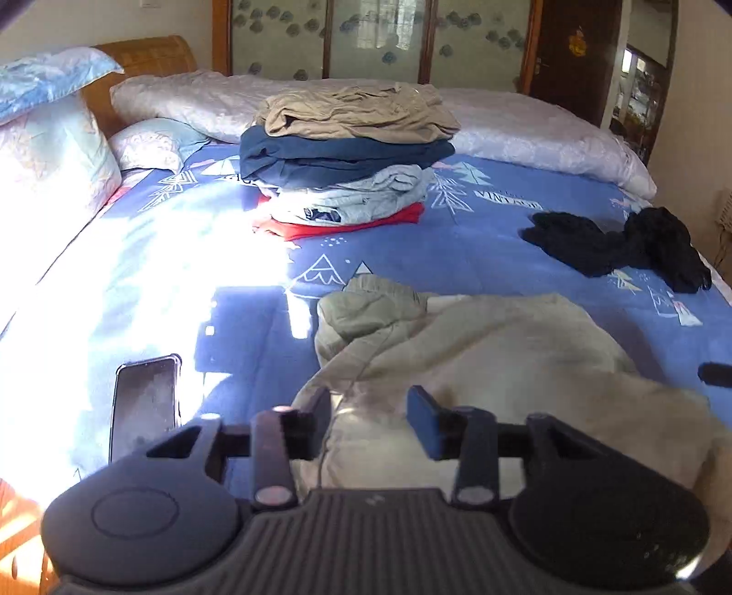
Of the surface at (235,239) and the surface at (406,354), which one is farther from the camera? surface at (235,239)
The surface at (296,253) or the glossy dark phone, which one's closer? glossy dark phone
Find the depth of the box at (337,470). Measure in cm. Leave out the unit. Not in frame
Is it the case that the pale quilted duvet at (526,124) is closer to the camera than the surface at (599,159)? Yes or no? No
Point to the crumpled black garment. (618,247)
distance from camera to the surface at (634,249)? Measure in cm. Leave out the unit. 49.1
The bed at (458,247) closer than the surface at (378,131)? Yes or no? No
